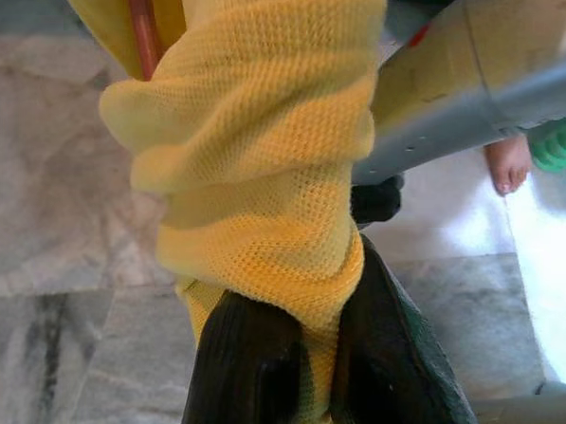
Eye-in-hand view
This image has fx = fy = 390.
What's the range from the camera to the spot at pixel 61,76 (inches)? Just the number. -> 32.6
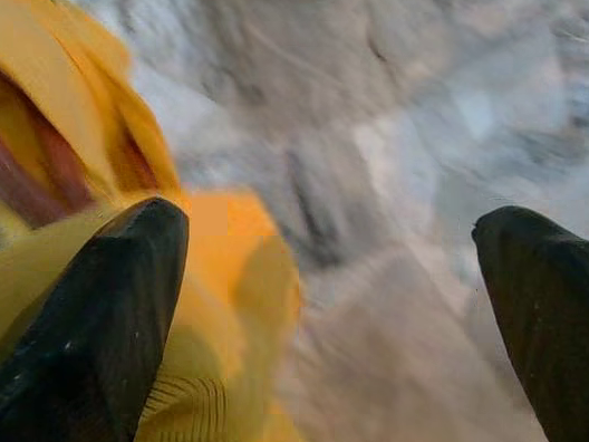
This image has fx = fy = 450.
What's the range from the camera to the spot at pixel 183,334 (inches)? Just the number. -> 3.5
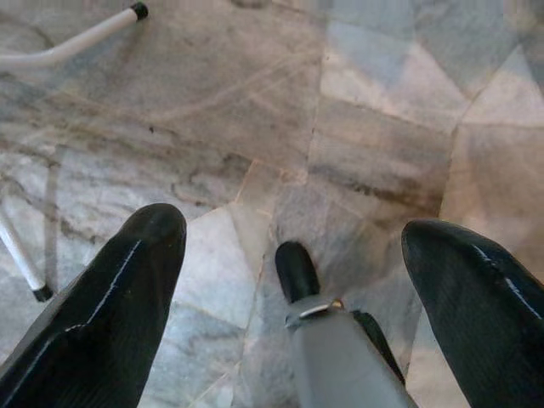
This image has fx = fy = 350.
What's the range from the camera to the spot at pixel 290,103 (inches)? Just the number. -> 26.3
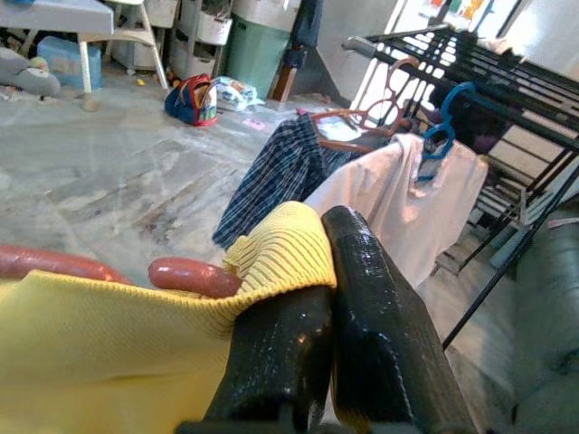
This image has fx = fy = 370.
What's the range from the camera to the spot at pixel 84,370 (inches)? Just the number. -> 3.5
